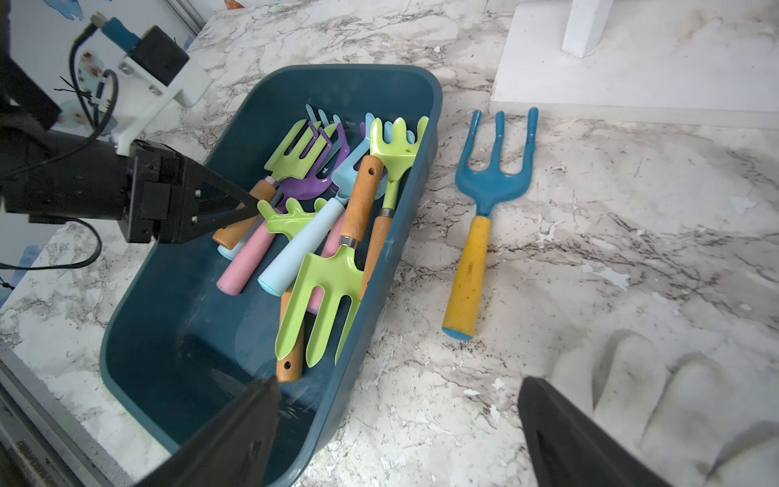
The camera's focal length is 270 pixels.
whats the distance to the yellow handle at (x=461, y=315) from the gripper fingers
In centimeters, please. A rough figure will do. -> around 13 centimeters
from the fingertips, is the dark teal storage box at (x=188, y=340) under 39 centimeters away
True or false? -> true
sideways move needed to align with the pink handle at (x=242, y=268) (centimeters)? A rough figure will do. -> left: 16 centimeters
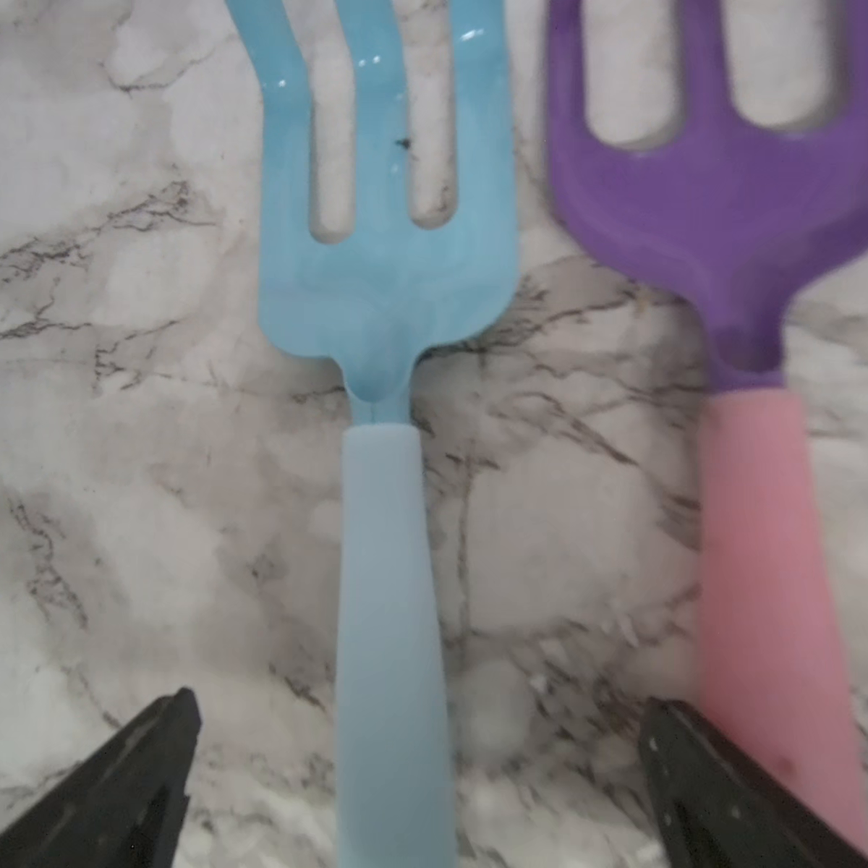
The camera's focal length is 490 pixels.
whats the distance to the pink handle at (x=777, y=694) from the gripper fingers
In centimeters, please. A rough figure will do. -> around 6 centimeters
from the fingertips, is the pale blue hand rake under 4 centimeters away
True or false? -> false
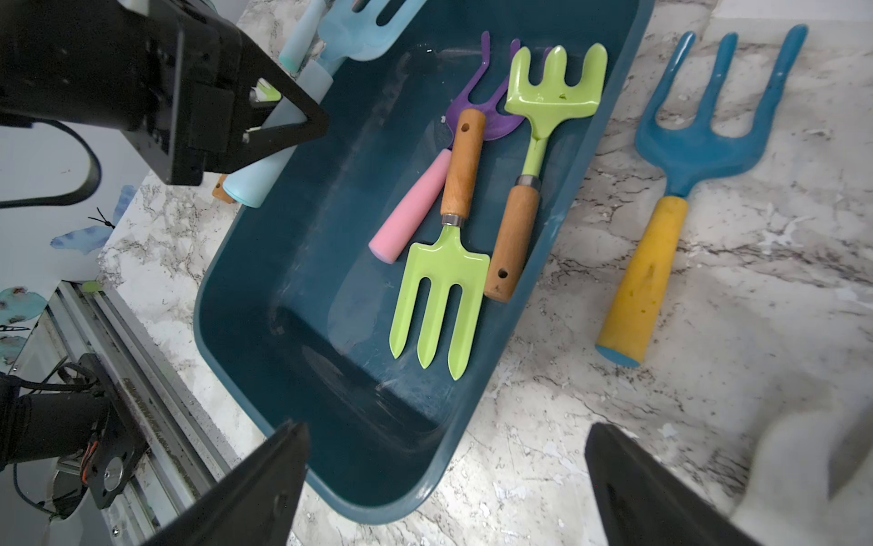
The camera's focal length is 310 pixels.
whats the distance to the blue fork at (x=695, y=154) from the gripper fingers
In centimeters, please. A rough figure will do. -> around 23 centimeters
